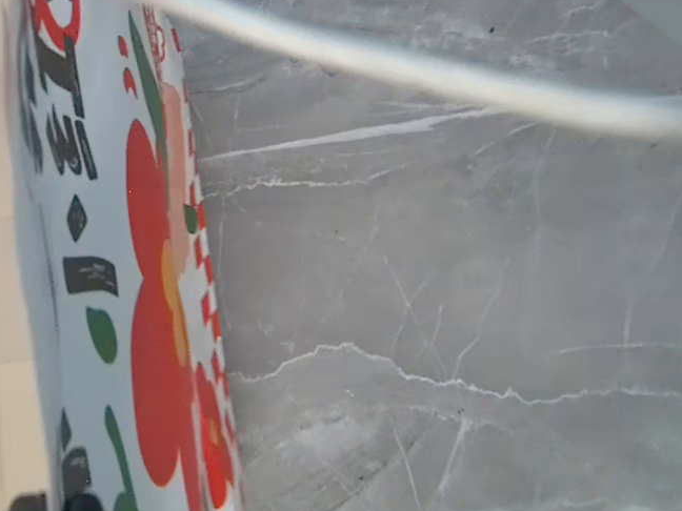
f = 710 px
### What's the depth to point <566, 229> (centimeters)? Roughly is fine. Tell me briefly.
Somewhere near 36 centimeters.

### Any idea how far point <566, 229> is from point <661, 215> (centimeters)? Roughly is fine. Tell me briefly.
Around 3 centimeters, point to point.

### How far off is point <282, 462> from whoever took this picture (centimeters)? Roughly is fine. Tell me briefly.
About 35 centimeters from the camera.

### Give me the range from the camera to point <661, 215>. Give it in centimeters. Roughly is fine. Answer in a sentence.
That's 36 centimeters.

### Point <540, 224> — depth (centimeters)? Roughly is fine. Answer in a sentence.
The depth is 36 centimeters.

### depth from camera for point <288, 490>
Give it in centimeters. Roughly is fine. Answer in a sentence.
The camera is 35 centimeters from point <288, 490>.

### Could you estimate how far point <281, 380> is from the camera (centimeters)? Roughly is fine. Tell me briefly.
35 centimeters from the camera.

### Could you tell me how far apart point <663, 424> and point <282, 462> really are (centimeters)? Roughly is fine. Tell me briefly.
Best guess: 14 centimeters.

